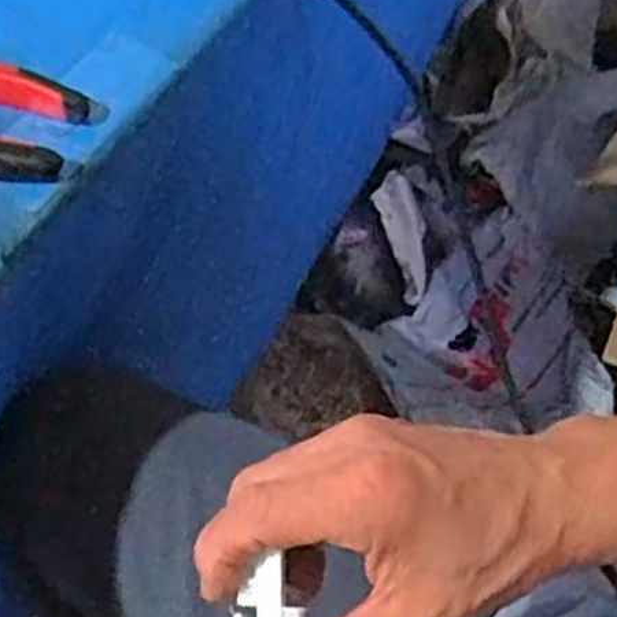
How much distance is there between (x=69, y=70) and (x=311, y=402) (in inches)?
21.87

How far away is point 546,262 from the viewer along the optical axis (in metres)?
1.106

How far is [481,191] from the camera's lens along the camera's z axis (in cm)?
110.4

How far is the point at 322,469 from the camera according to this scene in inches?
12.78

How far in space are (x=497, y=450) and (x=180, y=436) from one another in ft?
0.764

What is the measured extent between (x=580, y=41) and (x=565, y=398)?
37.5cm

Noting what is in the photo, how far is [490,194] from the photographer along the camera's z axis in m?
1.104

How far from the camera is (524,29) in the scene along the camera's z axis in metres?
1.045

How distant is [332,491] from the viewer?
1.031ft

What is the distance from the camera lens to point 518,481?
0.333 metres

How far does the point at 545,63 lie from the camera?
1.065 m

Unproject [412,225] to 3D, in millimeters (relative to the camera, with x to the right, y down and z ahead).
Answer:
(111, -88, 1106)

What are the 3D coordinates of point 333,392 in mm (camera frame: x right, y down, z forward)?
(25, 86, 1002)

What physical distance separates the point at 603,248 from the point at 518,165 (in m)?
0.130

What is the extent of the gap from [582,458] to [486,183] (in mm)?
778

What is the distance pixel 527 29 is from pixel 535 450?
779 mm

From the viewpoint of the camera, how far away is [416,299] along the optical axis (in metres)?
1.142

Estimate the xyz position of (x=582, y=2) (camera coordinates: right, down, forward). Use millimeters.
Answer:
(273, -305, 1050)
